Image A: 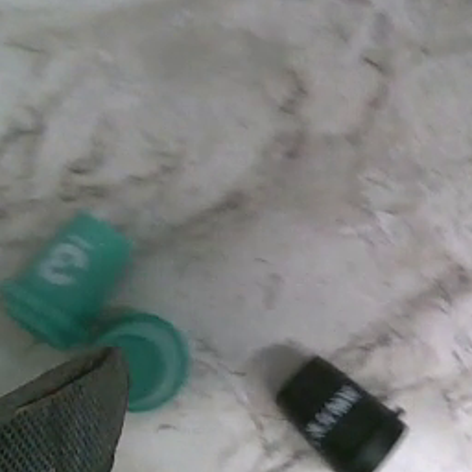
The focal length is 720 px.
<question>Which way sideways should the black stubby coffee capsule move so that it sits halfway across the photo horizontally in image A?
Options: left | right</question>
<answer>left</answer>
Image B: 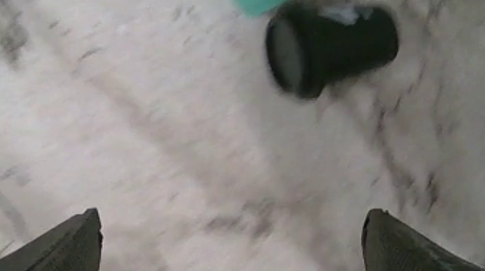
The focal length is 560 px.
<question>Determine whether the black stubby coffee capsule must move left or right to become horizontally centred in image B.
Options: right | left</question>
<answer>left</answer>
